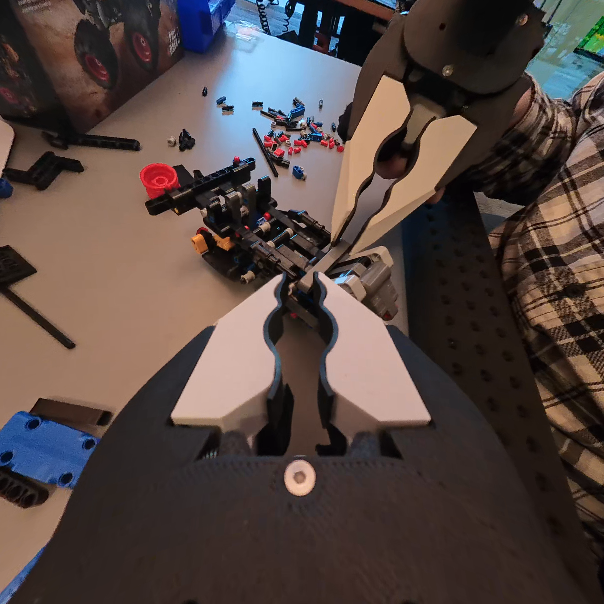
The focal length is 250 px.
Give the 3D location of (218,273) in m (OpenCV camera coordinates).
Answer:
(-0.072, -0.025, 0.218)

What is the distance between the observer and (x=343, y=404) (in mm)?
68

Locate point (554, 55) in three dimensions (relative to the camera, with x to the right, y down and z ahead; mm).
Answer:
(3140, -3073, 3156)

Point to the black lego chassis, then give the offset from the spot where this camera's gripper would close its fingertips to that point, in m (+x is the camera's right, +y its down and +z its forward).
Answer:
(261, 242), offset (-0.028, -0.026, 0.025)

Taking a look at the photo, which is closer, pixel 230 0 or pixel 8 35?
pixel 8 35

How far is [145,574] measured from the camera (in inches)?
1.51

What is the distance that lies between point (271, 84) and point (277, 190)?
26.1 cm

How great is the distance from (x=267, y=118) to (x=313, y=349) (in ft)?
1.13

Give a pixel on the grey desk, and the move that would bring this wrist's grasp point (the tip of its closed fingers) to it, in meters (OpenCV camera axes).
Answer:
(97, 293), offset (-0.152, 0.010, 0.037)

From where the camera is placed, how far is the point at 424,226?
0.918 ft

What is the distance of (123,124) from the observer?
0.948 ft

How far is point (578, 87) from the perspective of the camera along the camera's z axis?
10.507 feet

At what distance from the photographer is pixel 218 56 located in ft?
1.39

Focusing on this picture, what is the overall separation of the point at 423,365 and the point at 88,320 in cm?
21.2

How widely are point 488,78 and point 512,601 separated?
21.3cm

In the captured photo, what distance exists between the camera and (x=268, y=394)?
0.228ft

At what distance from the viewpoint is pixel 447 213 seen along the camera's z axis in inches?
11.70

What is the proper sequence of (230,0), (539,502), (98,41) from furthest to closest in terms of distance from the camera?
(230,0) > (98,41) > (539,502)

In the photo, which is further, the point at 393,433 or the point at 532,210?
the point at 532,210
